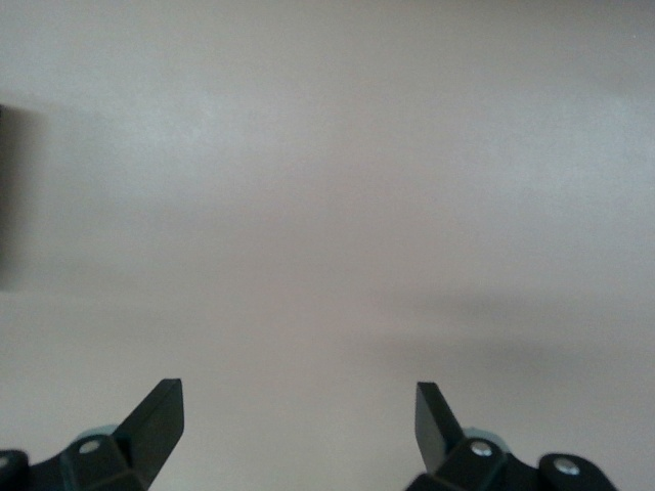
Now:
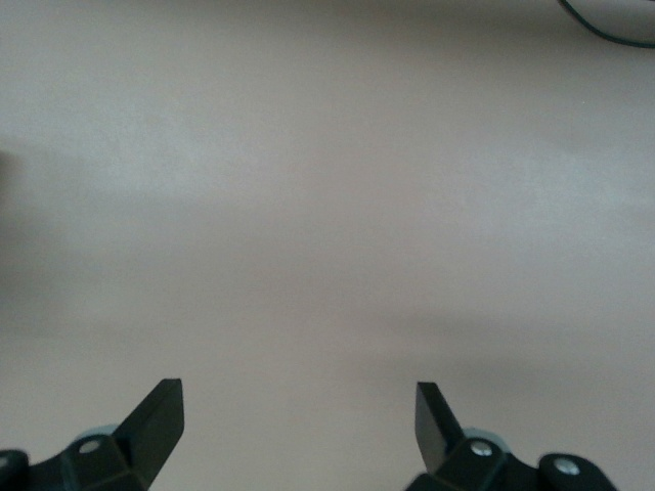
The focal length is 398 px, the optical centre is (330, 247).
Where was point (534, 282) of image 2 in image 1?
[571, 238]
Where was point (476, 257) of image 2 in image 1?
[508, 211]
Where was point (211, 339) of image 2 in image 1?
[233, 297]
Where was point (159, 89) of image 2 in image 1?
[173, 39]
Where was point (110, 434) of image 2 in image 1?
on the gripper
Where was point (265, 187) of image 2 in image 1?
[284, 140]
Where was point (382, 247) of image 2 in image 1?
[407, 201]
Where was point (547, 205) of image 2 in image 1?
[587, 153]
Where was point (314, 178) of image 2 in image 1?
[335, 129]
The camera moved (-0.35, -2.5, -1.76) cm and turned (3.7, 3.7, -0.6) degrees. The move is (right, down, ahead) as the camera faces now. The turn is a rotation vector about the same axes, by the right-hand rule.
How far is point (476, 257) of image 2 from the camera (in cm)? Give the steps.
In image 1: (508, 211)
Lens distortion: small
With the camera's turn undone = (508, 211) rotated by (-3.7, -3.7, 0.6) degrees = (478, 239)
Shift in y = 239 − 257 = -18 px
Pixels from centre = 239 − 247 = -8 px
Depth = (focal length × move down − pixels from centre × move ahead) ÷ shift = (398 × (-2.5) − (-8) × (-1.76)) ÷ (-18) = (-995 − 14.08) ÷ (-18) = -1009.08 ÷ (-18) = 56.1 cm
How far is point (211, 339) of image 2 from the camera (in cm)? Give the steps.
In image 1: (233, 297)
Lens distortion: small
With the camera's turn undone = (233, 297) rotated by (-3.7, -3.7, 0.6) degrees = (203, 323)
Shift in y = 323 − 339 = -16 px
Pixels from centre = 323 − 247 = 76 px
Depth = (focal length × move down − pixels from centre × move ahead) ÷ shift = (398 × (-2.5) − 76 × (-1.76)) ÷ (-16) = (-995 − (-133.76)) ÷ (-16) = -861.24 ÷ (-16) = 53.8 cm
